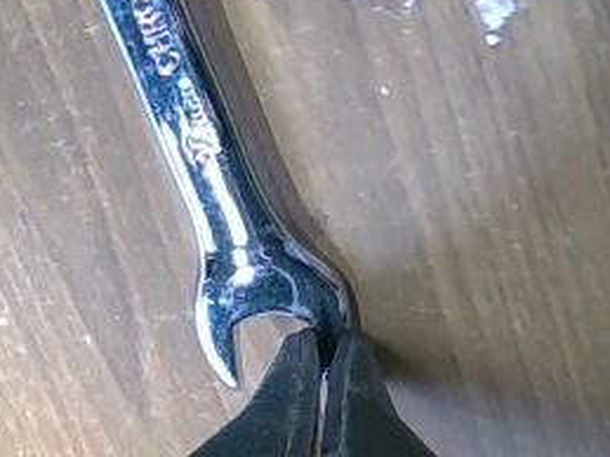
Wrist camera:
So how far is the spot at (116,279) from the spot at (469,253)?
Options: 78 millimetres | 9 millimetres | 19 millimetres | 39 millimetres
78 millimetres
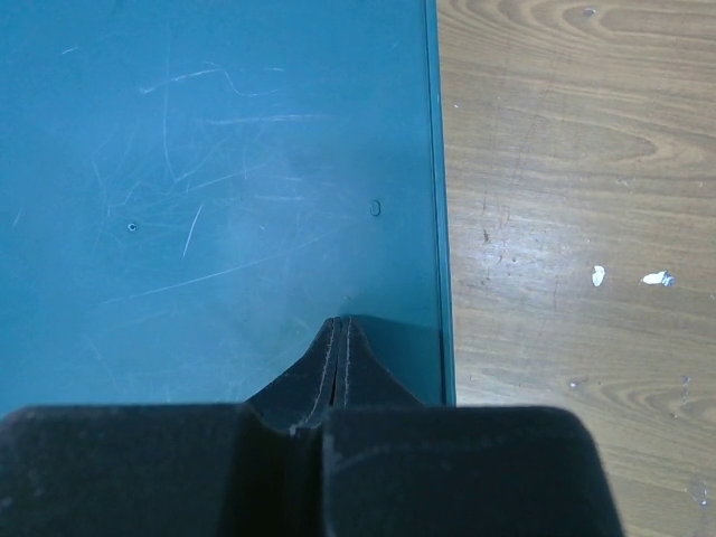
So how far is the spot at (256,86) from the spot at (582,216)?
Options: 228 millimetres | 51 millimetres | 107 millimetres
228 millimetres
